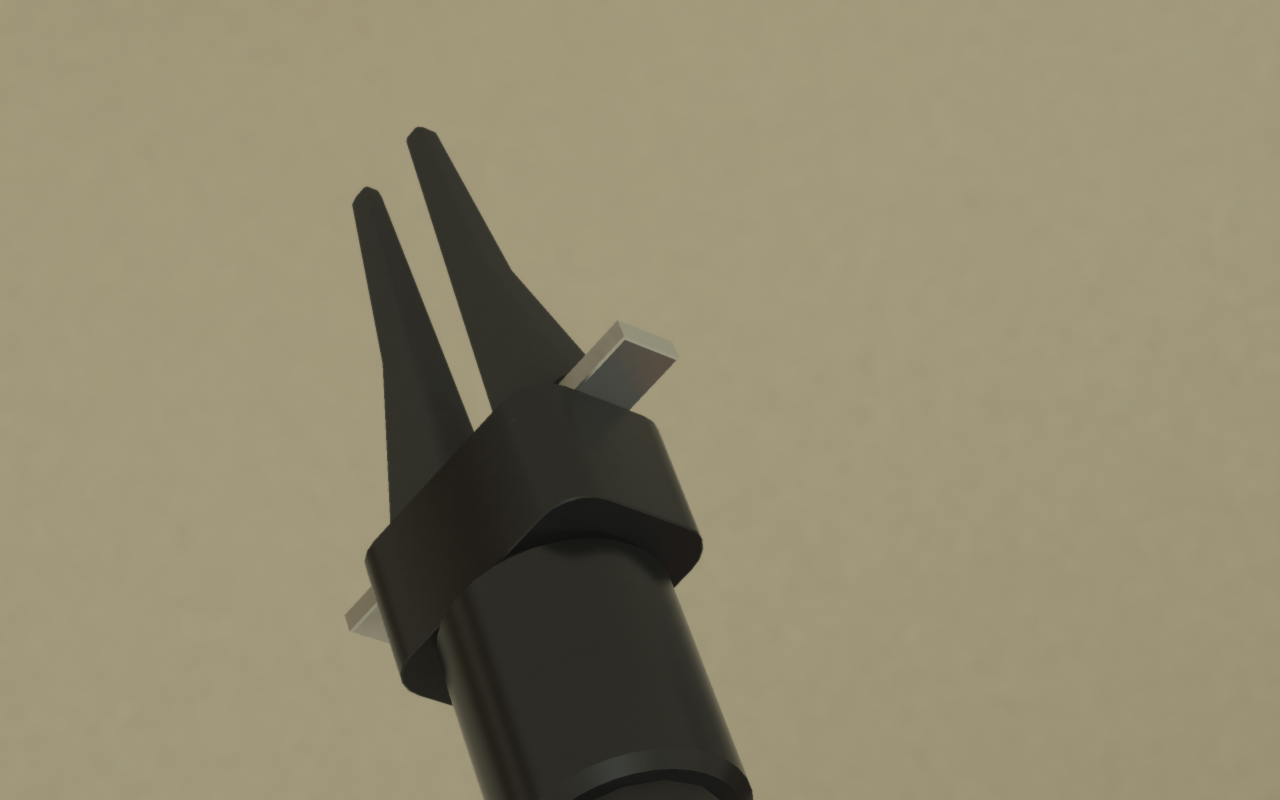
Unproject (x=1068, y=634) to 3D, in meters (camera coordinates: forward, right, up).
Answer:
(1.962, 0.219, -0.120)

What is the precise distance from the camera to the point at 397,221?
6.710 feet

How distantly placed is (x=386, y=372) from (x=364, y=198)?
0.179 feet

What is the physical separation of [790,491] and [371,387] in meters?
0.223

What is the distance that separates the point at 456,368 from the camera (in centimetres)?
199.6

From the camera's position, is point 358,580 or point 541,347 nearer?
point 541,347

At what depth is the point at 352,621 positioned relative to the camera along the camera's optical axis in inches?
34.41

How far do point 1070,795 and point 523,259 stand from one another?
41.1 centimetres

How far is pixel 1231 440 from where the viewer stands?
6.731 ft

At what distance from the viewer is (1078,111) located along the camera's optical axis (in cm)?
216.9

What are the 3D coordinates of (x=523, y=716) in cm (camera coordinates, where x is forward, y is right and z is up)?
(78.8, -2.4, -6.5)

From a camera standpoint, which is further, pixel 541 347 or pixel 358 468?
pixel 358 468

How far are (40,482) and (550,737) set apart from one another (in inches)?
45.98

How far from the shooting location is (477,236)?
89.1 cm

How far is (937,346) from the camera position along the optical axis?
2056 mm

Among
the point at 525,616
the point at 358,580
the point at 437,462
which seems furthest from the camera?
the point at 358,580

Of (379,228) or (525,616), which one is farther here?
(379,228)

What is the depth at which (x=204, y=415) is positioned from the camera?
6.409ft

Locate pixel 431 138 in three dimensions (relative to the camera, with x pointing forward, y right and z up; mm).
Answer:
(919, -50, 63)

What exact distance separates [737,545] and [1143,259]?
0.314m

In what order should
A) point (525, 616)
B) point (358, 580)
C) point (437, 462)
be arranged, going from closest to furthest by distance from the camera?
point (525, 616)
point (437, 462)
point (358, 580)

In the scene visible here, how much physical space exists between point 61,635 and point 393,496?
1.019 m

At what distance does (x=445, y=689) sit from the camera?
0.842m
